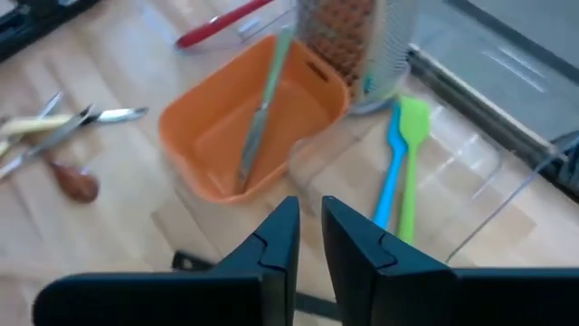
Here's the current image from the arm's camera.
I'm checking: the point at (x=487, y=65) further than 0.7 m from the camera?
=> no
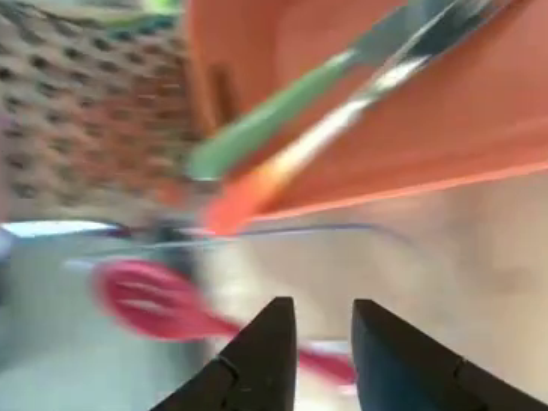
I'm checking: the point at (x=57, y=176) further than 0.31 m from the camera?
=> no
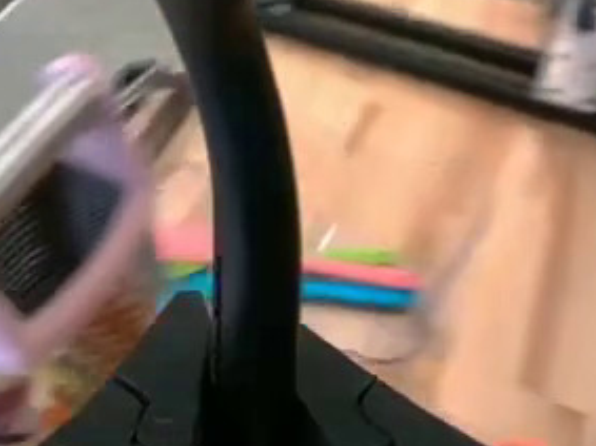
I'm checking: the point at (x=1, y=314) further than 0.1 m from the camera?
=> yes
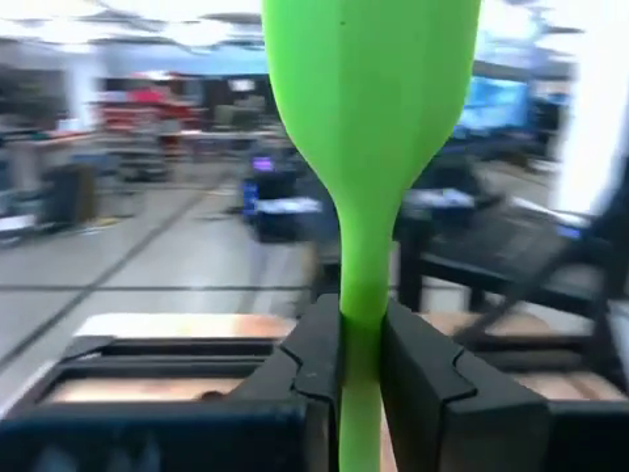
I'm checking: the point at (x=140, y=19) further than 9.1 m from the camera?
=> no
